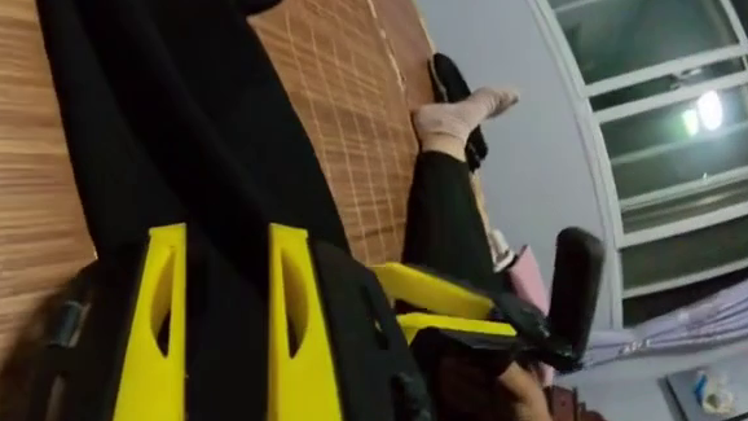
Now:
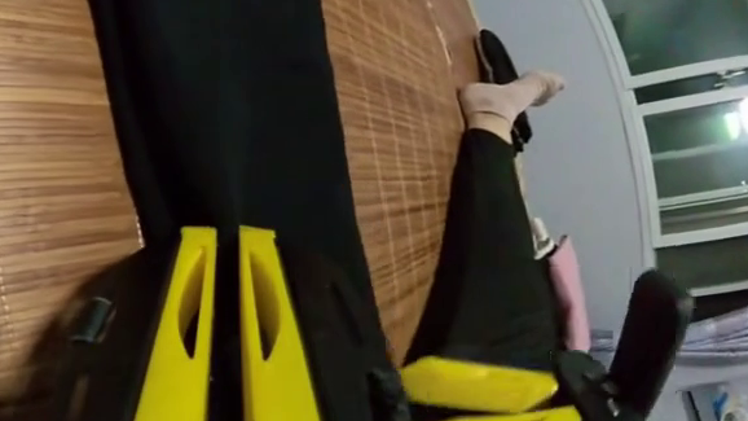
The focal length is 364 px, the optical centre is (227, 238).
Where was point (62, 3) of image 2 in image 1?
[23, 55]
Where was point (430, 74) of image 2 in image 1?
[382, 101]
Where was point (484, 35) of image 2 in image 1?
[438, 58]
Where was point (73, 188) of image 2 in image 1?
[35, 236]
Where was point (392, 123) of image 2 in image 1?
[345, 152]
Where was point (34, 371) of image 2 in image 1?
[0, 410]
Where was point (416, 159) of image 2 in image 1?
[370, 185]
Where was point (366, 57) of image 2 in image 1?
[318, 90]
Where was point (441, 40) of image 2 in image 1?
[394, 67]
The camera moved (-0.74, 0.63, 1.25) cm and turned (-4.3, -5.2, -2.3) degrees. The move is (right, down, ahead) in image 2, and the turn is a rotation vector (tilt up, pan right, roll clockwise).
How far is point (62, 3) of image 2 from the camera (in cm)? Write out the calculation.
In image 1: (23, 55)
Lens distortion: too large to triangulate
Depth ≈ 17.1 cm
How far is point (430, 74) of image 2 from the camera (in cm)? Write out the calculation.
In image 1: (382, 101)
Lens distortion: too large to triangulate
Depth ≈ 54.3 cm
